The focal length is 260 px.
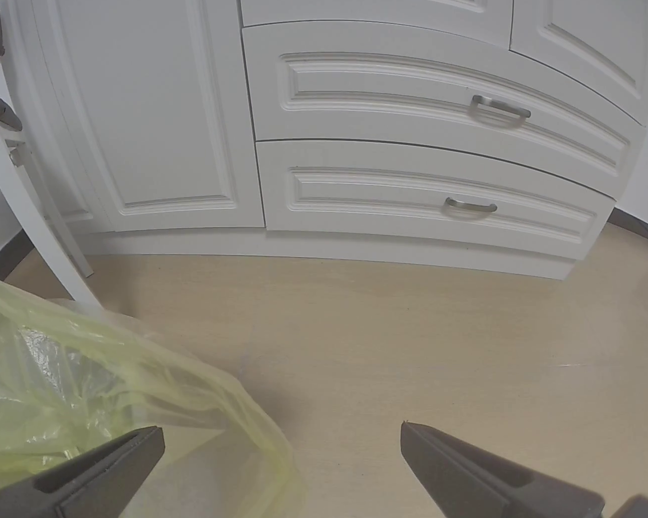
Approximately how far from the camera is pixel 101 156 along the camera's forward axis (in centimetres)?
40.6

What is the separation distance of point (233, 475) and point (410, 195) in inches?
20.75

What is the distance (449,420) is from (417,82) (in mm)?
497

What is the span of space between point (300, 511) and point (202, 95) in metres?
0.62

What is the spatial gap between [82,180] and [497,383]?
93.4 cm

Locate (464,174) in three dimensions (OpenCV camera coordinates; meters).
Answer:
(0.253, -0.154, 0.443)

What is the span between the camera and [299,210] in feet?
1.65

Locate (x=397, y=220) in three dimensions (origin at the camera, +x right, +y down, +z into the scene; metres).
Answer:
(0.143, -0.076, 0.509)

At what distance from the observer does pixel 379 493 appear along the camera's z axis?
0.800 ft

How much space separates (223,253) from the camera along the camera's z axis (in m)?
0.58

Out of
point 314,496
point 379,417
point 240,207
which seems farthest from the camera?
point 240,207

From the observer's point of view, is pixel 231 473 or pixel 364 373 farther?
pixel 364 373

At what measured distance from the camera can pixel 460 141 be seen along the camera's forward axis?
40.7 centimetres

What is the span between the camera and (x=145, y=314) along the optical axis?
17.24 inches

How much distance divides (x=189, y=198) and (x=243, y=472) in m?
0.50

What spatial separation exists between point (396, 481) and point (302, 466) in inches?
4.91

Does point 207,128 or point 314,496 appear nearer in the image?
point 314,496

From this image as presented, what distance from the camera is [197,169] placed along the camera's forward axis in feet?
1.46

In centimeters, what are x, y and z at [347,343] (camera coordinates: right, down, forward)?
(4.2, 14.0, 42.1)

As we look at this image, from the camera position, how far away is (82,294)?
0.25 m

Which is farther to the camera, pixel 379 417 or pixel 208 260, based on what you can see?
pixel 208 260

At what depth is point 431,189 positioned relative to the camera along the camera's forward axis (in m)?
0.47

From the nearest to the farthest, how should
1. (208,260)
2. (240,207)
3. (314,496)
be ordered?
1. (314,496)
2. (240,207)
3. (208,260)
